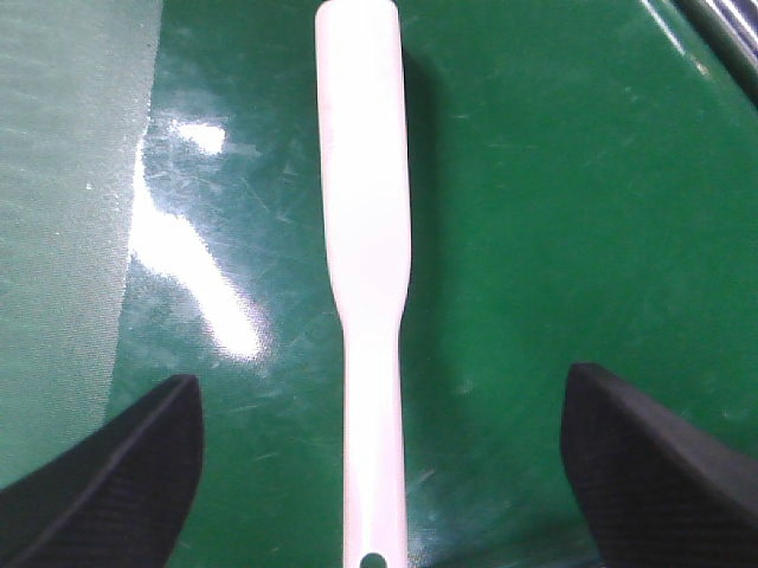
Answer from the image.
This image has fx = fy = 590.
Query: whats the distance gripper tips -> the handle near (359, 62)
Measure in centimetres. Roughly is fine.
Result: 19 centimetres
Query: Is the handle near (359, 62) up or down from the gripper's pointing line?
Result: up
